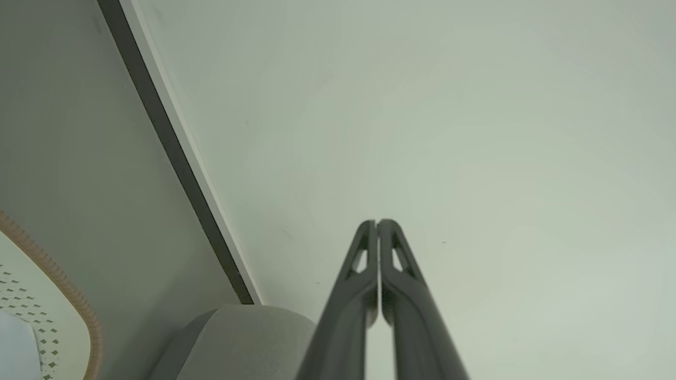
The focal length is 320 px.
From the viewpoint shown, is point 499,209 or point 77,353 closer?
point 77,353

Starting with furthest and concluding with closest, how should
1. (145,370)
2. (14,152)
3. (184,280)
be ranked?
(184,280) > (145,370) > (14,152)

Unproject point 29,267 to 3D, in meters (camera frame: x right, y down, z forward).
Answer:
(-0.310, 0.079, 0.337)

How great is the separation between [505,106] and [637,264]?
578 millimetres

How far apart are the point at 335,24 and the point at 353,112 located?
150 mm

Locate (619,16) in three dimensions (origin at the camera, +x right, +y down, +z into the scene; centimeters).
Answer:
(45.2, -28.2, 47.2)

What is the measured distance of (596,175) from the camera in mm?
616

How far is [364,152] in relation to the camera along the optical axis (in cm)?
66.4

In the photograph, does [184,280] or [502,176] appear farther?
[184,280]

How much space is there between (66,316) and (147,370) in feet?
1.126

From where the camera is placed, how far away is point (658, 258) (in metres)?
0.697

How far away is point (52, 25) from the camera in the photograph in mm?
502

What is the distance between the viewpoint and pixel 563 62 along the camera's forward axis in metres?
0.521

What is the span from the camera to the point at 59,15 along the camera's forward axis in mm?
511

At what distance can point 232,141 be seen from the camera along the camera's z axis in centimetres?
69.2

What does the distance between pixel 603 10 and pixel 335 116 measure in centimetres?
47.8

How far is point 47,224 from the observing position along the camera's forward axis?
1.590 feet

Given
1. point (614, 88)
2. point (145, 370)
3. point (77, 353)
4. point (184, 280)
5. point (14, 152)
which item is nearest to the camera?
point (77, 353)

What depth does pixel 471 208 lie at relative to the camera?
0.701m

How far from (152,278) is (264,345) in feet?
0.880

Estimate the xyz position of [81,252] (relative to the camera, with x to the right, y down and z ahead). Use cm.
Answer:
(-40.3, 9.9, 53.2)

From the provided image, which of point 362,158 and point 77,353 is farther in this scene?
point 362,158

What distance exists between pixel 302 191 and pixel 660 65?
0.714 meters
